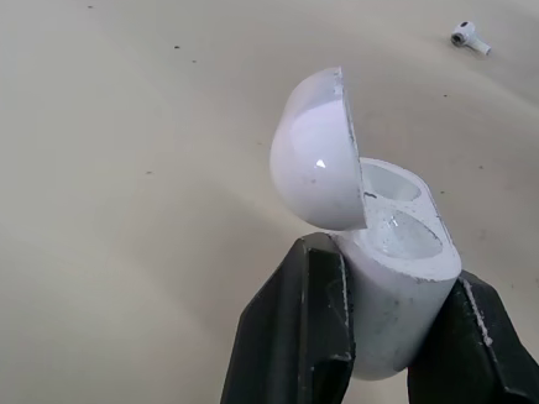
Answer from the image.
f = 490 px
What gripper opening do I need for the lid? About 0.5 in across.
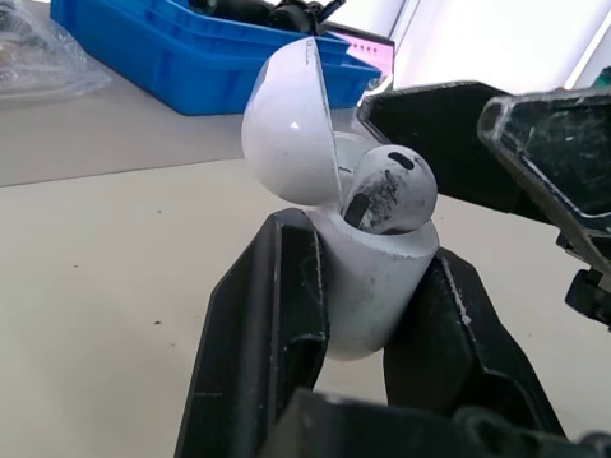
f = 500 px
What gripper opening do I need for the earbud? About 0.5 in across.
